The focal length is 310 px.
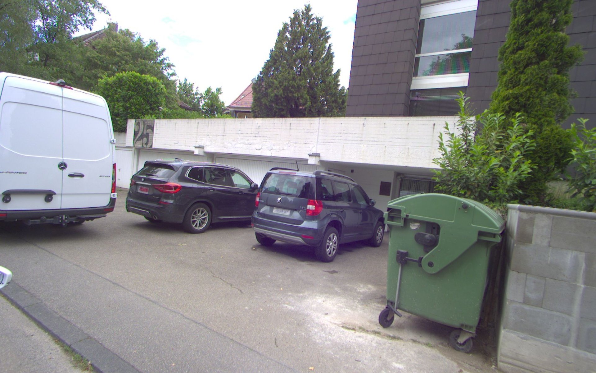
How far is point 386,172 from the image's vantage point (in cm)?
1096

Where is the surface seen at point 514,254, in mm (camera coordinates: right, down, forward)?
(1920, 514, 2733)

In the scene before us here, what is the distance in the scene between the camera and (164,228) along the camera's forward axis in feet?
24.5

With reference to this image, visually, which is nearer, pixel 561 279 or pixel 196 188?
pixel 561 279

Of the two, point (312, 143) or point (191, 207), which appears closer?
point (191, 207)

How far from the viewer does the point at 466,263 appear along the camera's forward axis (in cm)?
284

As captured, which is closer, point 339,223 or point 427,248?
point 427,248

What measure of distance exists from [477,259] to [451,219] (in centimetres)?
41

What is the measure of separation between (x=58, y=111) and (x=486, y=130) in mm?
7023

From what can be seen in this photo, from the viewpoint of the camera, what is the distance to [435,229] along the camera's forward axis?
300 cm

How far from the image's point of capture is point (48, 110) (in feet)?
16.5

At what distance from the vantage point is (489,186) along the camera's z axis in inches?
164

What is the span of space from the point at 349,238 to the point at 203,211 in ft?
11.4

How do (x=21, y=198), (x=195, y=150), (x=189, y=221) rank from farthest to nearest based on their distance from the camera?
(x=195, y=150) → (x=189, y=221) → (x=21, y=198)

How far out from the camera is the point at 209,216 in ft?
24.3

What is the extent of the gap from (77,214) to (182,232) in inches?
85.2

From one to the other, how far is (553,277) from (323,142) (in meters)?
7.64

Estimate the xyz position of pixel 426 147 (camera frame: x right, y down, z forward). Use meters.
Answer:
(3.40, -1.20, 8.16)

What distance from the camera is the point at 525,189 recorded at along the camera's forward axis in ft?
14.1

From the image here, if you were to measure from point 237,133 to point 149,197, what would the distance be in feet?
18.1

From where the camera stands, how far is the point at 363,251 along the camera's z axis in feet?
23.6

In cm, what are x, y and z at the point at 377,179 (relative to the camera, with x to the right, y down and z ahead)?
(284, -53, 1113)

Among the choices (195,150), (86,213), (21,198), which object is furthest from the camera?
(195,150)
